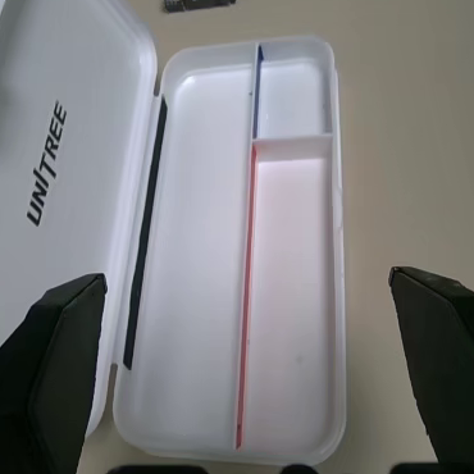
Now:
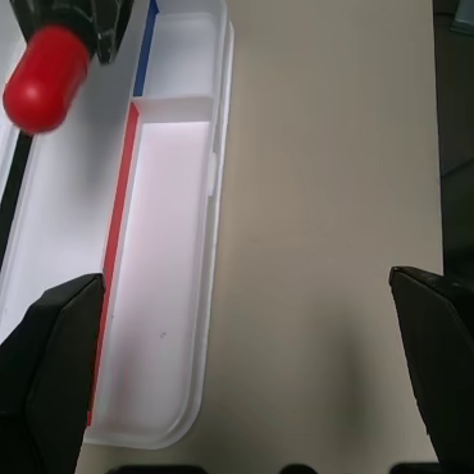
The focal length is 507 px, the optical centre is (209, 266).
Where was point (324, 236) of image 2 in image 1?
[446, 264]
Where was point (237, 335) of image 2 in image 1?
[371, 359]
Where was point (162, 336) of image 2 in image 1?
[299, 361]
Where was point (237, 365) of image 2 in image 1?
[374, 388]
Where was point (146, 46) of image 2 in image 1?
[256, 91]
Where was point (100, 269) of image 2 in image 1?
[235, 300]
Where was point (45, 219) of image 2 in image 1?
[176, 254]
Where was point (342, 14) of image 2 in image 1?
[440, 55]
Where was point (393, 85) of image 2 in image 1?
out of view
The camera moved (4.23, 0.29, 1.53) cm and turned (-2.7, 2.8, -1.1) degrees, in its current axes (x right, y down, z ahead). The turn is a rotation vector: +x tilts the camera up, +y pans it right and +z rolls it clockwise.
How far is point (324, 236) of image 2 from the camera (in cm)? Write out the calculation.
Match in image 1: (446, 264)
Lens distortion: small
With the camera's turn undone = (446, 264) rotated by (2.7, -2.8, 1.1) degrees = (417, 245)
Parallax in x = 417 - 324 = 93 px
Pixels from centre = 417 - 209 = 208 px
Depth = (focal length * move right - pixels from centre * move ahead) / parallax = (507 * 4.23 - 208 * 1.53) / 93 = (2144.61 - 318.24) / 93 = 1826.37 / 93 = 19.6 cm
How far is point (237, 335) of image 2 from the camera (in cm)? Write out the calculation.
Match in image 1: (371, 359)
Lens distortion: small
With the camera's turn undone = (371, 359) rotated by (2.7, -2.8, 1.1) degrees = (341, 336)
Parallax in x = 341 - 237 = 104 px
Pixels from centre = 341 - 209 = 132 px
Depth = (focal length * move right - pixels from centre * move ahead) / parallax = (507 * 4.23 - 132 * 1.53) / 104 = (2144.61 - 201.96) / 104 = 1942.65 / 104 = 18.7 cm
